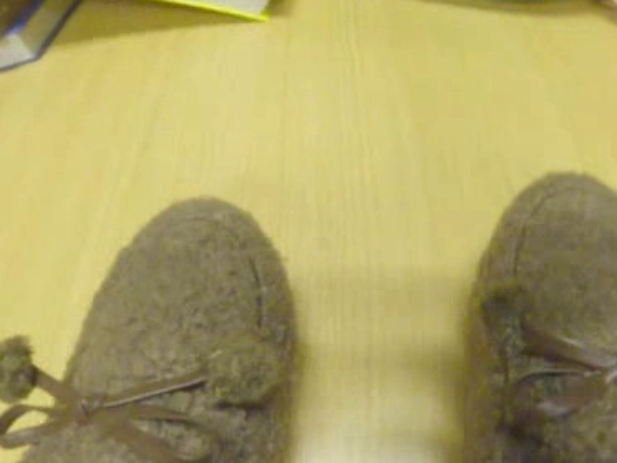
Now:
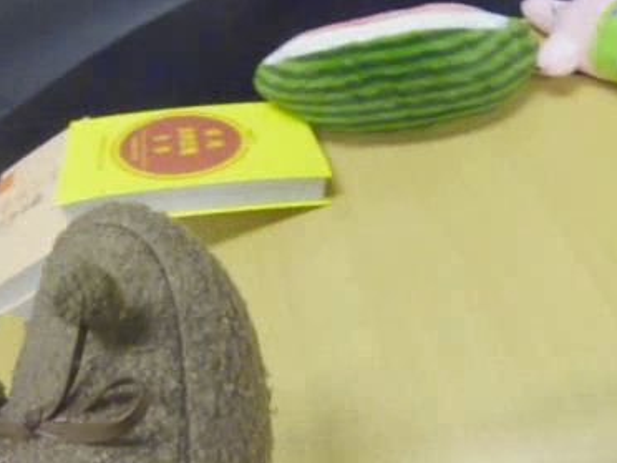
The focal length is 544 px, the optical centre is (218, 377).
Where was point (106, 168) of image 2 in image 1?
out of view
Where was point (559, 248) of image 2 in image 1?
[551, 157]
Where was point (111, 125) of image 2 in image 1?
out of view
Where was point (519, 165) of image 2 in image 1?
[536, 58]
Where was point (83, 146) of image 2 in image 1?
out of view
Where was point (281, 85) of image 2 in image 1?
out of view
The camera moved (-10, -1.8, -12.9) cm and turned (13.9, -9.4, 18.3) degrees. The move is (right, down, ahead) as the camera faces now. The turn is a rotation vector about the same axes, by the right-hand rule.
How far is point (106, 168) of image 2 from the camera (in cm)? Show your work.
In image 1: out of view, so can't triangulate
Estimated depth ≈ 49.4 cm
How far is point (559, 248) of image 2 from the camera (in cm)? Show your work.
In image 1: (551, 157)
Lens distortion: too large to triangulate
Estimated depth ≈ 36.6 cm
